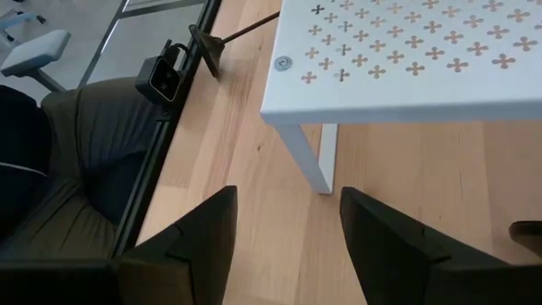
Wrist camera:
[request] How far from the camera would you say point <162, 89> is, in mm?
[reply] 366
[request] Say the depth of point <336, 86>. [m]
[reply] 0.14
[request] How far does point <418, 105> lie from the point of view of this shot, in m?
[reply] 0.13
